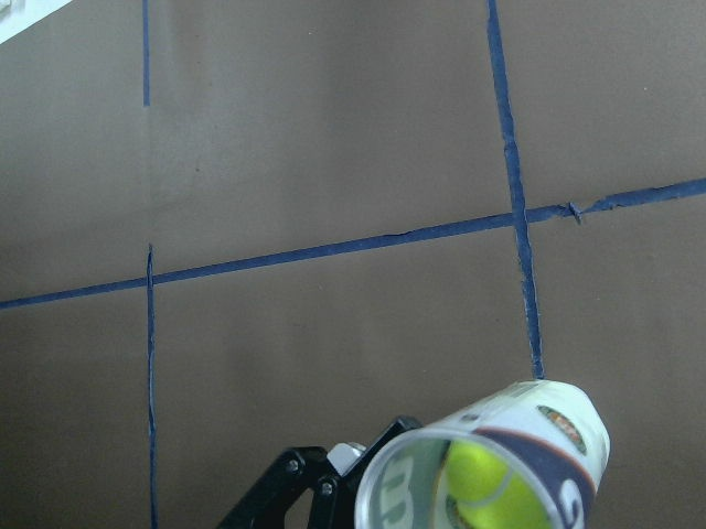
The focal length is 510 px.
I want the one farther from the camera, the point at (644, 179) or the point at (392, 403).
point at (392, 403)
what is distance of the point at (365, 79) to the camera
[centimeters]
45.9
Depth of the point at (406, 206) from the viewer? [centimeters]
42.8
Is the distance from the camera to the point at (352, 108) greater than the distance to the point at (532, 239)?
Yes.
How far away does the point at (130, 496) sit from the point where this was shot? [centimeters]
55.4
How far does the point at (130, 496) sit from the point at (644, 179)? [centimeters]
57.8
